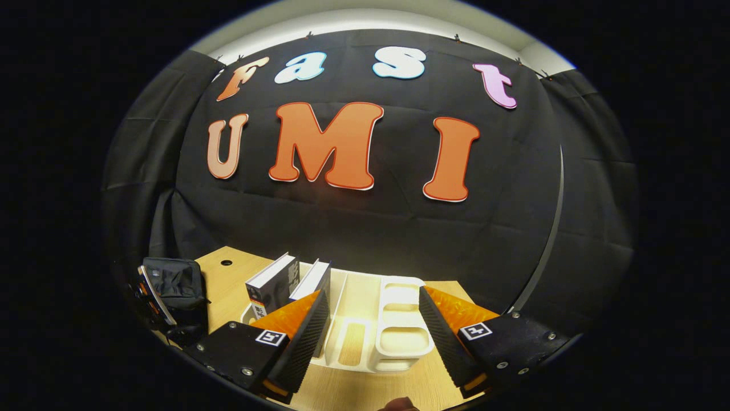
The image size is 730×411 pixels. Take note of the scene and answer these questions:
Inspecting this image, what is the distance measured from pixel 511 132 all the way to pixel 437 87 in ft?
0.993

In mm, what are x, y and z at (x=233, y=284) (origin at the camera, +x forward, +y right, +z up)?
(437, -441, -278)

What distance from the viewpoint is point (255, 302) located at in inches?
8.41

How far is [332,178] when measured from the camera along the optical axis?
50.0cm

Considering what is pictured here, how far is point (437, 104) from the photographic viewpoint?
426 millimetres

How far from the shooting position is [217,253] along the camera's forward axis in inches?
24.42

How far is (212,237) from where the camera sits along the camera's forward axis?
0.656 m

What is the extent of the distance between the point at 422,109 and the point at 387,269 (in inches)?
23.02

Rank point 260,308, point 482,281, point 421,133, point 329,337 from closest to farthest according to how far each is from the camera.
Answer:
point 260,308 → point 329,337 → point 421,133 → point 482,281

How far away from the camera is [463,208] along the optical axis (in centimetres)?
50.0

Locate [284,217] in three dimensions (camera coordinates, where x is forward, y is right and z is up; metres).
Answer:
(0.564, -0.275, -0.028)

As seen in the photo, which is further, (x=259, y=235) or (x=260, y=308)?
(x=259, y=235)

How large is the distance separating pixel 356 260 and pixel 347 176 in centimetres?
31.0

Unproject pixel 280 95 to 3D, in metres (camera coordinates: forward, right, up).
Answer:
(0.462, -0.299, 0.456)

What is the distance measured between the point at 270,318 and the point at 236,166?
2.175ft

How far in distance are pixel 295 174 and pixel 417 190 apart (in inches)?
14.15

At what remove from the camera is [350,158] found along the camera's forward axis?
479mm

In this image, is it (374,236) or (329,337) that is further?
(374,236)

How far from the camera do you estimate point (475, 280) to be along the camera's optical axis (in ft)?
1.869

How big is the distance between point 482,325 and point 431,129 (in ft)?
1.700

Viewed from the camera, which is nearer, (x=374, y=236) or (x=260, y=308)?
(x=260, y=308)

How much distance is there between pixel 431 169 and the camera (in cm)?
47.6

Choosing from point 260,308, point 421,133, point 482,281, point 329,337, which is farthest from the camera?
point 482,281
